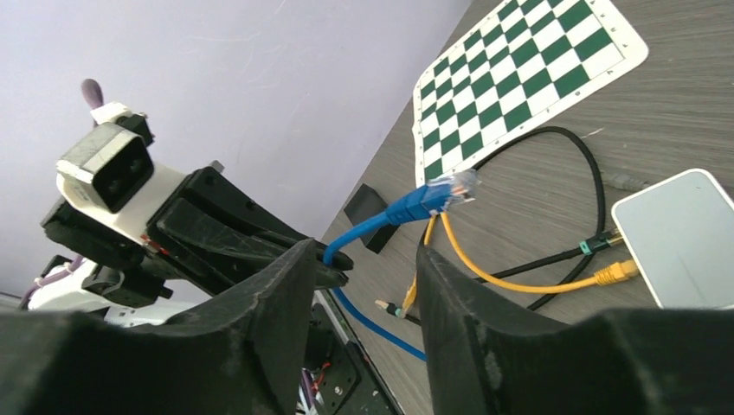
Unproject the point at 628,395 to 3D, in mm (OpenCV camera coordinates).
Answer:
(23, 17, 33)

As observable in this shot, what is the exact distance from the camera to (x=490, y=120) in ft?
1.76

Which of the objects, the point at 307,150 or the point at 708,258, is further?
the point at 307,150

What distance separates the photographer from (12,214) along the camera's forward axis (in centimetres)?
62.9

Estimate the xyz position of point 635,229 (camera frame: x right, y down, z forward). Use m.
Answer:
(0.212, 0.017, 0.295)

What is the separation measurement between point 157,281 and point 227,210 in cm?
15.4

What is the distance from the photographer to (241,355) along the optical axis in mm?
68

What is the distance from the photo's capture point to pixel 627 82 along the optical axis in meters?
0.39

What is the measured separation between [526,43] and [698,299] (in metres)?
0.43

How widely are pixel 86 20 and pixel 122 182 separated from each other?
1.786 ft

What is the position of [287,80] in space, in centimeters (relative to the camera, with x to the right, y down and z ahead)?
(-15.7, -24.8, 72.2)

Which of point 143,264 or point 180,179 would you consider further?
point 143,264

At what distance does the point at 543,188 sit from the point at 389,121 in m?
0.47

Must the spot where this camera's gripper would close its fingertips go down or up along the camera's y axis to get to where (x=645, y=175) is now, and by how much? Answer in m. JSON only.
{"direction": "up", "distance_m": 0.047}

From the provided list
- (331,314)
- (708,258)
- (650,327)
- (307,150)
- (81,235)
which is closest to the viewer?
(650,327)

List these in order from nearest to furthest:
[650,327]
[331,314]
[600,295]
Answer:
1. [650,327]
2. [600,295]
3. [331,314]

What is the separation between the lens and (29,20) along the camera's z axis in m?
0.56

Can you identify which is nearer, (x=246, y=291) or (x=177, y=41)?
(x=246, y=291)

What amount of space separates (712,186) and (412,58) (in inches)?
25.01

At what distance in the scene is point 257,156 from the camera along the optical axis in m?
0.74

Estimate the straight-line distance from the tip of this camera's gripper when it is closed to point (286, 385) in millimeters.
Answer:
59

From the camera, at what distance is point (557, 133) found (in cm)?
43.5

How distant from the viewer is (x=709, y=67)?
336mm

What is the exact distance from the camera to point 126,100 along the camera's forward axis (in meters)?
0.63

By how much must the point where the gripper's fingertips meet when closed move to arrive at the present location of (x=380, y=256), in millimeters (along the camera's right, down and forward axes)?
(21, 59, 447)

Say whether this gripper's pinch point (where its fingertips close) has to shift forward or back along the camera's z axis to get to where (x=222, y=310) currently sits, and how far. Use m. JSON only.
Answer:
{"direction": "back", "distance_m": 0.069}

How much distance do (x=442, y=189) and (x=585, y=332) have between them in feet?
0.37
